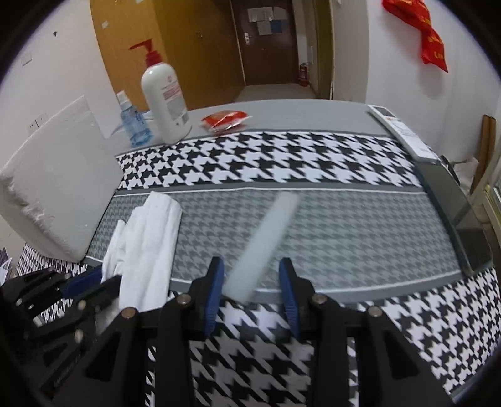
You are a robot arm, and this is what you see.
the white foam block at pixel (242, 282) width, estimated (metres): 0.02
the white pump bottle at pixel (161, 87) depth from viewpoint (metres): 0.23
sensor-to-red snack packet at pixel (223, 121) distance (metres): 0.28
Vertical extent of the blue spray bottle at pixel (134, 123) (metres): 0.12
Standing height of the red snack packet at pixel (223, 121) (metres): 0.03
